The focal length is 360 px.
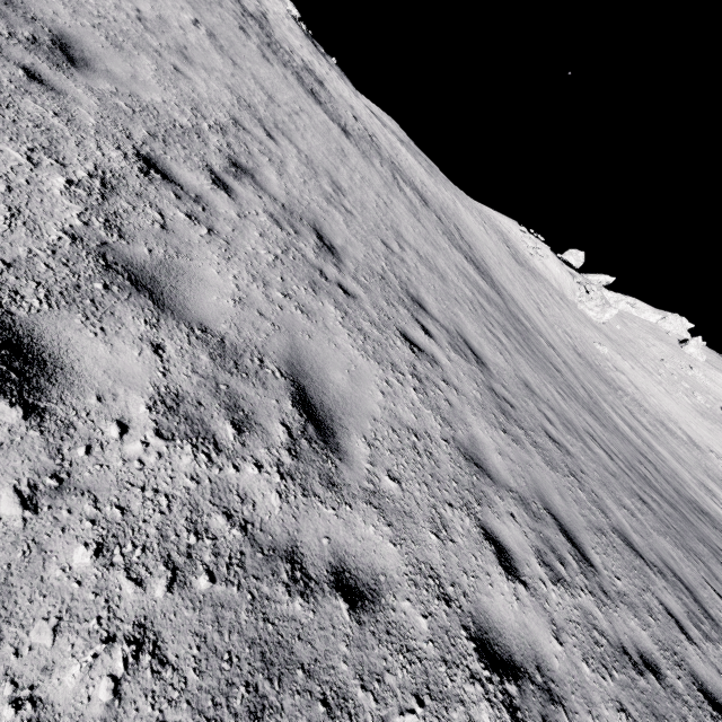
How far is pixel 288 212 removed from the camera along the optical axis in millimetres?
6195

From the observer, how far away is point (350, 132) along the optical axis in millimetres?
16172

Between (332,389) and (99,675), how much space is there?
2.50 metres

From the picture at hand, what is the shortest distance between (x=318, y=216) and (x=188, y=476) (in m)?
6.13

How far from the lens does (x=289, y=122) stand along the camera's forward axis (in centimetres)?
1028

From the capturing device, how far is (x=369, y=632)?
2172 millimetres

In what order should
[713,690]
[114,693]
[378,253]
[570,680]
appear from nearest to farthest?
[114,693] → [570,680] → [713,690] → [378,253]

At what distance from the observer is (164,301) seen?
2.90 meters

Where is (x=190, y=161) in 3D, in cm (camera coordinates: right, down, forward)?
(-234, -273, 495)

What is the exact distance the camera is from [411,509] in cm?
317

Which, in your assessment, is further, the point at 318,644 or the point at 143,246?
the point at 143,246

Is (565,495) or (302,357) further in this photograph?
(565,495)

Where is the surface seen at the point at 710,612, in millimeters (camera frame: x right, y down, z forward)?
(6385, 4590, 6602)

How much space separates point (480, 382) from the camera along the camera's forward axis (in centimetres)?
687

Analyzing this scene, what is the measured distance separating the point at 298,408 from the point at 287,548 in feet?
3.78

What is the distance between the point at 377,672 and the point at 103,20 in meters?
9.65

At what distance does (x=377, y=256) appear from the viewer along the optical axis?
8000 millimetres

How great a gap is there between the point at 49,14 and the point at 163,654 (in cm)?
788

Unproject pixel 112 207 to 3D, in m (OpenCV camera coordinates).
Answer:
(-2.25, -1.39, 3.26)

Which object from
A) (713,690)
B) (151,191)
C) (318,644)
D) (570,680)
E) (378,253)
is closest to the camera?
(318,644)

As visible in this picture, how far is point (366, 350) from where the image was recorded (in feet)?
15.3

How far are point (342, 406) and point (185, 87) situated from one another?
7.12 meters

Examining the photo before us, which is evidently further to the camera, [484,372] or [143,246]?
[484,372]
